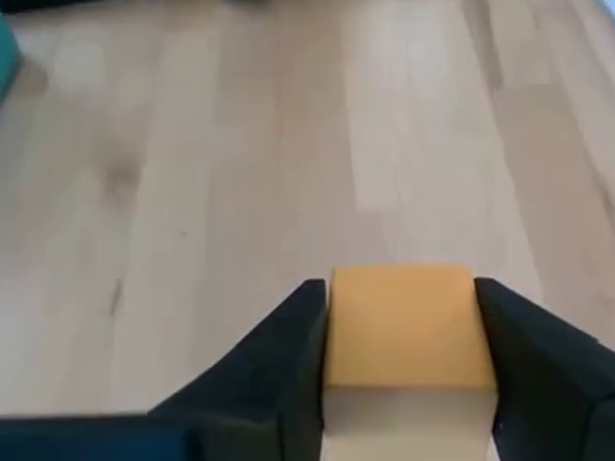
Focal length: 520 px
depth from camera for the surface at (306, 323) Maybe 3.2 in.
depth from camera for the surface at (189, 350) Maybe 11.1 in.
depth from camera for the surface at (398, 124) Maybe 13.1 in.
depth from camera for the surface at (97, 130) Maybe 15.0 in.
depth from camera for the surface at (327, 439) Maybe 3.7 in.
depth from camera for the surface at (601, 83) Maybe 12.6 in.
